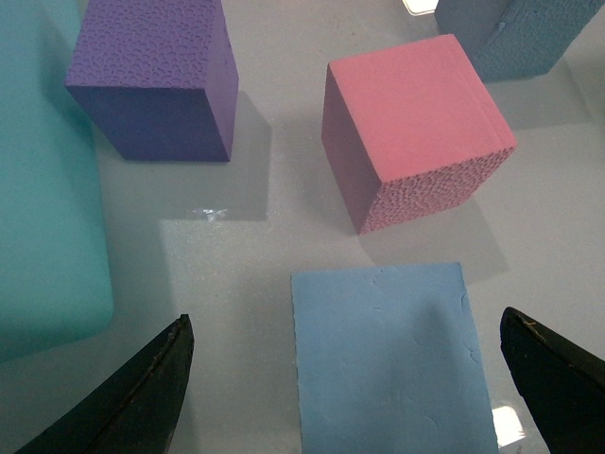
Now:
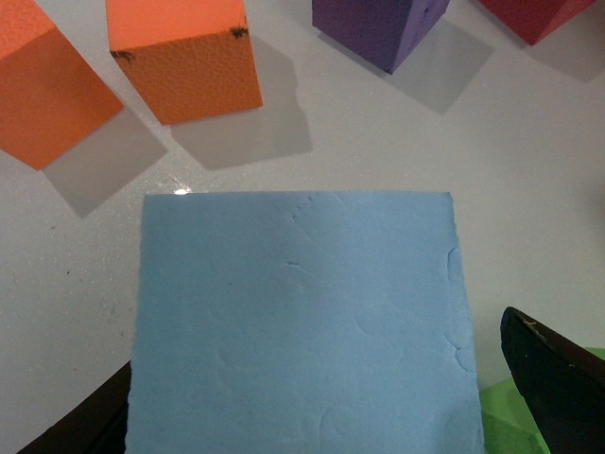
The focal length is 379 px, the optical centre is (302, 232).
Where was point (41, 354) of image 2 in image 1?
[291, 46]
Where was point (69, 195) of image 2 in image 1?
out of view
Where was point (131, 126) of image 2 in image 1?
out of view
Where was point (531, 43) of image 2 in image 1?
out of view
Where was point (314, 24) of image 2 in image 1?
out of view
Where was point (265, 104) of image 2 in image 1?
out of view
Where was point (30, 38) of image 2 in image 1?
out of view
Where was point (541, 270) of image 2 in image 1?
out of view
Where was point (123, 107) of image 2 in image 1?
out of view
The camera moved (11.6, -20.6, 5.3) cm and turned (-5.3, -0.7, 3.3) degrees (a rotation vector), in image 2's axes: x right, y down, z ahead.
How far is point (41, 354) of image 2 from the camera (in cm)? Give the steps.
Match in image 1: (291, 46)
Lens distortion: small
Corrected for the turn = (291, 46) rotated by (5.3, 0.7, -3.3) degrees = (283, 1)
Shift in y = 1 - 354 = -353 px
Pixels from centre = 1 - 232 = -231 px
Depth = (focal length * move down - pixels from centre * move ahead) / shift = (379 * (-20.6) - (-231) * 5.3) / (-353) = (-7807.4 - (-1224.3)) / (-353) = -6583.1 / (-353) = 18.6 cm
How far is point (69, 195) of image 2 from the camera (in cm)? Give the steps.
Match in image 1: out of view, so can't triangulate
Depth by eye: about 20.7 cm
